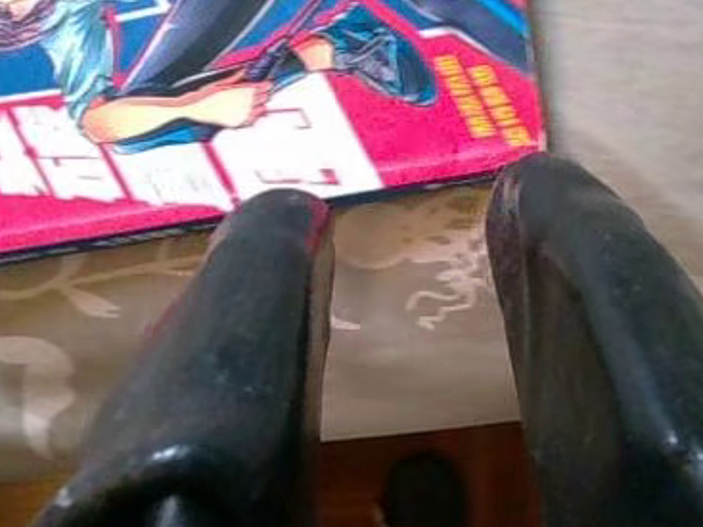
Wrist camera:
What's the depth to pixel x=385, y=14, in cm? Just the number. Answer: 24.7
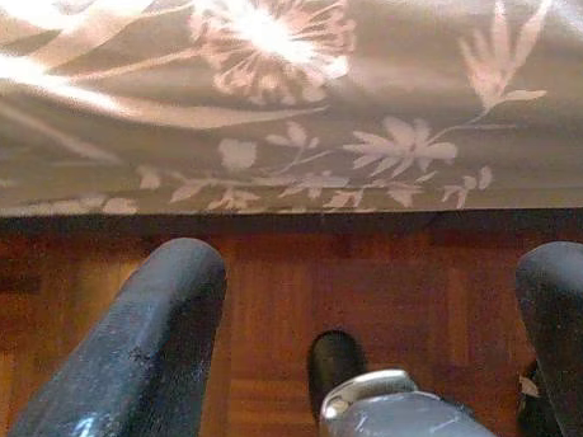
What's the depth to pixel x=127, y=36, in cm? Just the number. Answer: 29.1
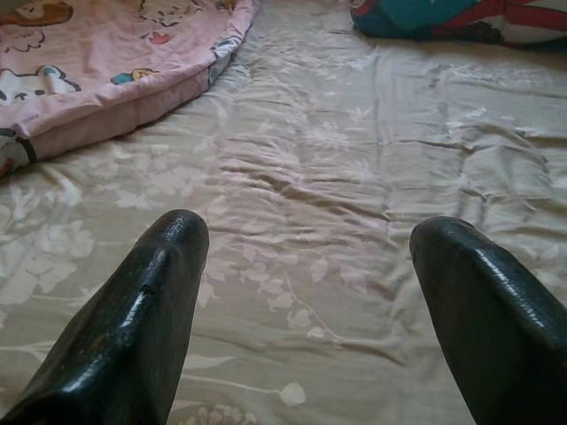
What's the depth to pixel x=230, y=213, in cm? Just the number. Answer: 48.7
